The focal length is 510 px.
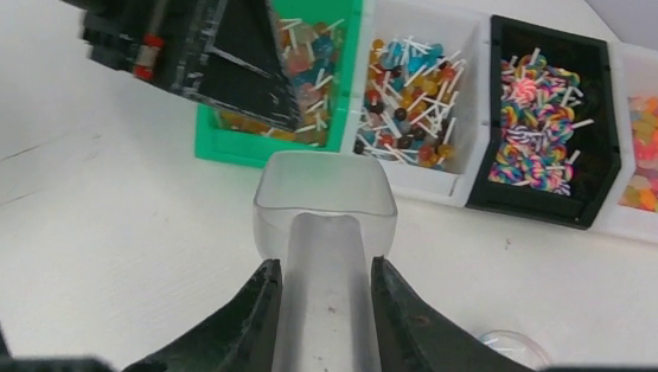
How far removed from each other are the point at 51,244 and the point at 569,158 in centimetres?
47.4

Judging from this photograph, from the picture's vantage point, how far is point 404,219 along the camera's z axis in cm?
46.9

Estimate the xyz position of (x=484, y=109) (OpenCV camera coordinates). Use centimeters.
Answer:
(13.2, -6.5, 43.8)

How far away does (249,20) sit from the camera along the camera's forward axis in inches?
9.78

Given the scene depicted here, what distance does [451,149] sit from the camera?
1.559 ft

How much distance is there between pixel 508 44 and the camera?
503 millimetres

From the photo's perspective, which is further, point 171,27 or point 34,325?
point 34,325

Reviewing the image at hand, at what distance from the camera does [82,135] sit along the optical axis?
45.7 cm

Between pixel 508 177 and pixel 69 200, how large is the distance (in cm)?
38.7

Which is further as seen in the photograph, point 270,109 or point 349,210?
point 270,109

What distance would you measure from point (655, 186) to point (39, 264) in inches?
22.05

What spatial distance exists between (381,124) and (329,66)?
75 millimetres

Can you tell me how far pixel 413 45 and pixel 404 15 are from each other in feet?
0.107

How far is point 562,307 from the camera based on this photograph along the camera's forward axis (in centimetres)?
45.6

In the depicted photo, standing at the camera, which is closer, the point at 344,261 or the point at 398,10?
the point at 344,261

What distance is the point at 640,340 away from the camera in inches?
17.88

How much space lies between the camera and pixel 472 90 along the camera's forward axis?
0.460 metres

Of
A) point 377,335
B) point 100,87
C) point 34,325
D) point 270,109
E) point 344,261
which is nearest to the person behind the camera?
point 377,335

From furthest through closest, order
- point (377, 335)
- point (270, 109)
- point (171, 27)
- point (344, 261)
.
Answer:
point (270, 109) > point (171, 27) > point (344, 261) > point (377, 335)

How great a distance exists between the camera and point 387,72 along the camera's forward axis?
50.2 centimetres

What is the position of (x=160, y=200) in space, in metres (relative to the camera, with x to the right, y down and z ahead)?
(-0.145, 0.013, 0.442)

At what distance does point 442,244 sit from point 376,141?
11.3cm

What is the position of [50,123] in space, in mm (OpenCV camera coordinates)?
(-247, -55, 456)
